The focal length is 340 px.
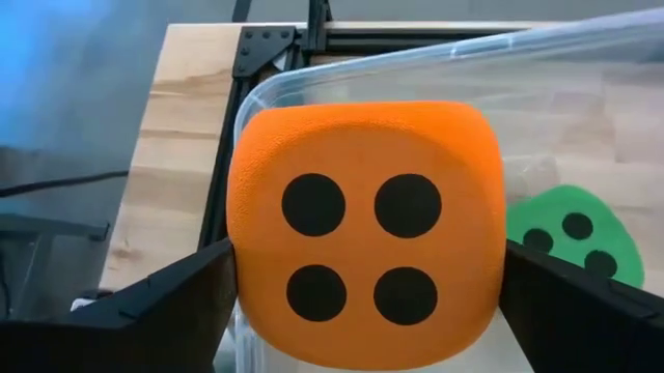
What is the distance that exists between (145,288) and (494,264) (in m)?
0.083

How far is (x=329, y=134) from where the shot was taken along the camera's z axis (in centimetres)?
8.6

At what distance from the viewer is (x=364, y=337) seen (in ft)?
0.303

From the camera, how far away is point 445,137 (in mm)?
83

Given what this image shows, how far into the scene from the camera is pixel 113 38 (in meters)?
1.525

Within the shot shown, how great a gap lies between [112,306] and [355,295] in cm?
5.6

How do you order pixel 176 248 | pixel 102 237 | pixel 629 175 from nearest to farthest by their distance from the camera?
1. pixel 629 175
2. pixel 176 248
3. pixel 102 237

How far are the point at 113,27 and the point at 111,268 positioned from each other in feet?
5.439

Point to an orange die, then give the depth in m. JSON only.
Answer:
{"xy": [365, 233], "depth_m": 0.088}

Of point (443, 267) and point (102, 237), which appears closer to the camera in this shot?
point (443, 267)

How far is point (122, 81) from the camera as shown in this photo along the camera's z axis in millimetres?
1454

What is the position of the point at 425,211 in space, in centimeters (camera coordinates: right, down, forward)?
(2.3, 0.6, 8.6)

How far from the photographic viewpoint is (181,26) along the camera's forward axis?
401mm

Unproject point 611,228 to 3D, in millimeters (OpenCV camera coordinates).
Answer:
(168, 24, 202)

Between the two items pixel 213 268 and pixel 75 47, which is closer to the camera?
pixel 213 268

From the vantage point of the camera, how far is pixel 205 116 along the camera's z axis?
0.367m

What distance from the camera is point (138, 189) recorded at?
364mm

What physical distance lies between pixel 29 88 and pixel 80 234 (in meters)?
0.852
